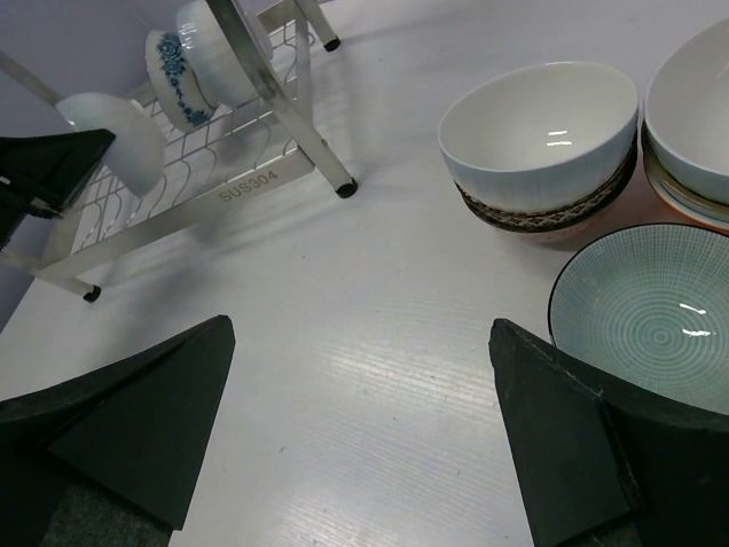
Input: Between the surface at [592, 254] and the surface at [153, 491], which is nearer the lens? Use a full sentence.
Output: Depth-wise, of the surface at [153, 491] and the surface at [592, 254], the nearer is the surface at [153, 491].
Input: Looking at this photo, is the surface at [323, 49] or the surface at [258, 314] farther from where the picture was taken? Use a full sentence.
Output: Of the two, the surface at [323, 49] and the surface at [258, 314], the farther is the surface at [323, 49].
Input: Looking at this photo, is the surface at [548, 351] or the surface at [377, 92] farther from where the picture was taken? Use a full sentence.
Output: For the surface at [548, 351] versus the surface at [377, 92], the deeper object is the surface at [377, 92].
Input: depth of the surface at [531, 72]
Use a full sentence.
Output: Along the camera's viewing axis, the surface at [531, 72] is 30.4 cm out.
Input: distance the surface at [377, 92] and the surface at [531, 72]
Use a full sentence.
Output: distance from the surface at [377, 92] to the surface at [531, 72] is roughly 24.4 cm
